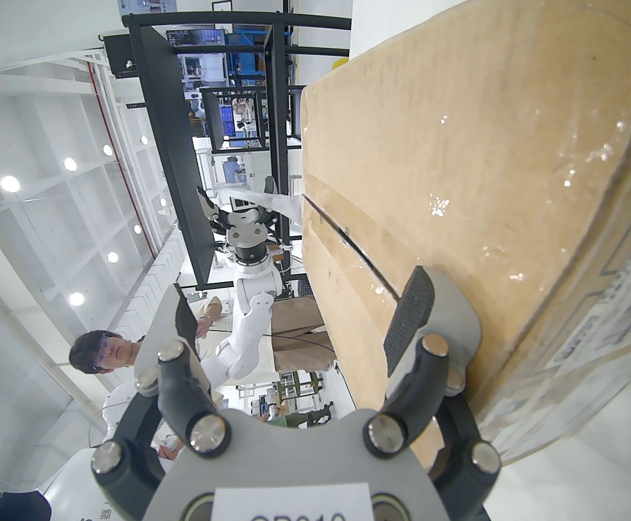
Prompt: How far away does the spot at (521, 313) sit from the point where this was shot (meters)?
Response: 0.065 metres

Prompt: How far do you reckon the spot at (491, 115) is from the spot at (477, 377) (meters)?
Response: 0.087 metres

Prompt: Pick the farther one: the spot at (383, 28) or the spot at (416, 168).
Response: The spot at (383, 28)

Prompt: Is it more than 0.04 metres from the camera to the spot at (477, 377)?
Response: Yes

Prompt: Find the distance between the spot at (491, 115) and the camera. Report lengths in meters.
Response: 0.068 metres

